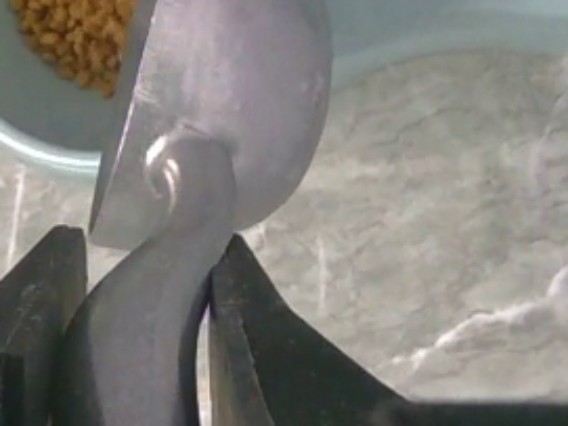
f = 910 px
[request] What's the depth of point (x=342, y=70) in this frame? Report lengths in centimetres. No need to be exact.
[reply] 28 centimetres or so.
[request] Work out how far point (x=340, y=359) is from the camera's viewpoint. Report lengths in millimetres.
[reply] I'd estimate 91 millimetres.
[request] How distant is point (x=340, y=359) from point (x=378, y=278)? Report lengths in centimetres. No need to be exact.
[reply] Around 24 centimetres, point to point.
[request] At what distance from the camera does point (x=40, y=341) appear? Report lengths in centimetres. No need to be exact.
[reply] Close to 10 centimetres.
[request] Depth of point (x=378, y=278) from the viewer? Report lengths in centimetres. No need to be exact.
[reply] Around 33 centimetres.
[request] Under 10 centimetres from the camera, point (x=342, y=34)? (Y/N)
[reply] N
